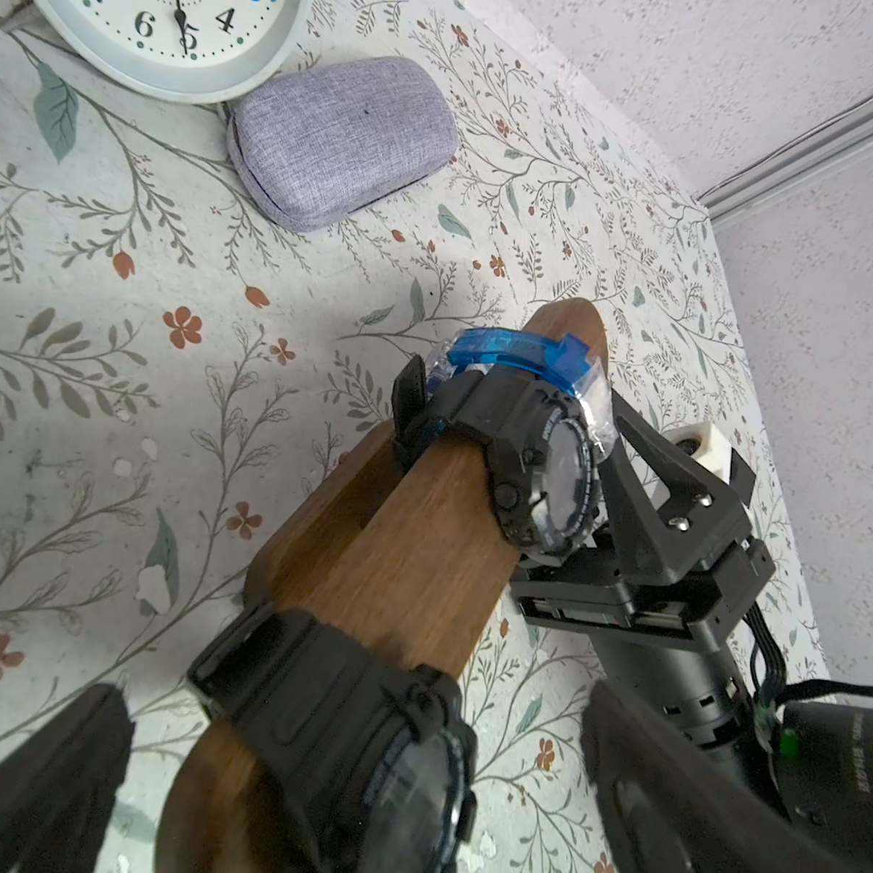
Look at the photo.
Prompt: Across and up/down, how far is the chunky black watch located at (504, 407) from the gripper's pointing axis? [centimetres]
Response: Move 4.1 cm right and 2.8 cm up.

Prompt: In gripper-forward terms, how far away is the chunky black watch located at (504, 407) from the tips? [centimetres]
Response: 7.2 cm ahead.

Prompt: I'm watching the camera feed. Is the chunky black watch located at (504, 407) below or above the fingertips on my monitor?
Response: In the photo, the chunky black watch located at (504, 407) is above the fingertips.

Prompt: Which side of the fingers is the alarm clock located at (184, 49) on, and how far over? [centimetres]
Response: About 7.0 cm left, I think.

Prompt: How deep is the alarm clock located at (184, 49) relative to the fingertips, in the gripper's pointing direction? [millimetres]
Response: It's 169 mm.

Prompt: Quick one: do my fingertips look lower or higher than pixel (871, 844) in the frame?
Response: The fingertips are higher in the frame.

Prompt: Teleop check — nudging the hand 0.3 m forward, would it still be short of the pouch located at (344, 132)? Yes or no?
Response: No

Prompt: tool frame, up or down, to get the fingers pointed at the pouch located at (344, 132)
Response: Shift up.

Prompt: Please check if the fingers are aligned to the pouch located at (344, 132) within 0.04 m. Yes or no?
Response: No

